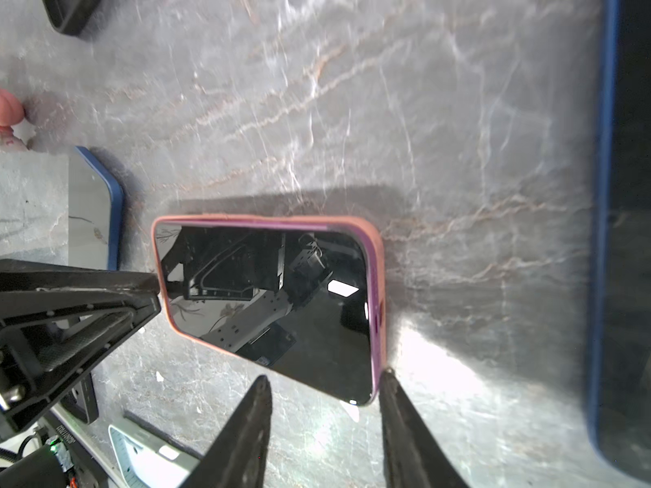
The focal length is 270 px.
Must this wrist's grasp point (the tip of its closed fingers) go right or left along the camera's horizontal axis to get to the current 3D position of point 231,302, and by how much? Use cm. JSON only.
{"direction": "left", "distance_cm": 4.7}

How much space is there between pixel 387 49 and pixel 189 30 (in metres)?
0.112

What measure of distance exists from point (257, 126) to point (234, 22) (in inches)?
1.82

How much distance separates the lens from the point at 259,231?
124 mm

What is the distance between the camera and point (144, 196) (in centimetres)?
19.3

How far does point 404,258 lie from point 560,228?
49mm

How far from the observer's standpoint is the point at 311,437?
6.18 inches

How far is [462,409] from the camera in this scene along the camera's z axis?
11.2 cm

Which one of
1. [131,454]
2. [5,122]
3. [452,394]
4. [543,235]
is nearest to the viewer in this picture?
[543,235]

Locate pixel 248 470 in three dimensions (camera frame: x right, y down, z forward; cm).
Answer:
(-1.7, 4.7, 6.2)

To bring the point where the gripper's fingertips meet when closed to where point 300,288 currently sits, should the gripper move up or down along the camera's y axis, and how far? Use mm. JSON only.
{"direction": "up", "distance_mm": 30}

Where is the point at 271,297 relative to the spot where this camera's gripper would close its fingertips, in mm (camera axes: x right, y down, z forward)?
(-23, -24, 32)

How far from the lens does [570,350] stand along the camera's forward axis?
9.1 cm

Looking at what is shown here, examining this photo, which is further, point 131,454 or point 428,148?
point 131,454

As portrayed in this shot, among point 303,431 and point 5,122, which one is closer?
point 303,431

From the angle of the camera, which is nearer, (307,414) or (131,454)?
(307,414)

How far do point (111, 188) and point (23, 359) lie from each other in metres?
0.106

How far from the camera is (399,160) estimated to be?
104 millimetres

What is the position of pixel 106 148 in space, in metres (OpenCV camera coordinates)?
(-0.167, -0.069, 0.206)

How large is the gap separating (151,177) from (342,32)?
15.2cm

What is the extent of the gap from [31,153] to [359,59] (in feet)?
1.191

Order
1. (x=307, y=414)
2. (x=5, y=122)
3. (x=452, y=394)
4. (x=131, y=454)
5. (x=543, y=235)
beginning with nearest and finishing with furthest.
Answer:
1. (x=543, y=235)
2. (x=452, y=394)
3. (x=307, y=414)
4. (x=5, y=122)
5. (x=131, y=454)

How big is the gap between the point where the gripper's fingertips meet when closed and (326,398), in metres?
0.056

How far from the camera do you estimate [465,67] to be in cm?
8.8

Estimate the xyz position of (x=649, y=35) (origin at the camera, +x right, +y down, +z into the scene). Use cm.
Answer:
(7.5, -4.6, 6.3)

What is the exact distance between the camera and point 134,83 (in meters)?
0.174

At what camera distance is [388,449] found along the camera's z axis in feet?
0.290
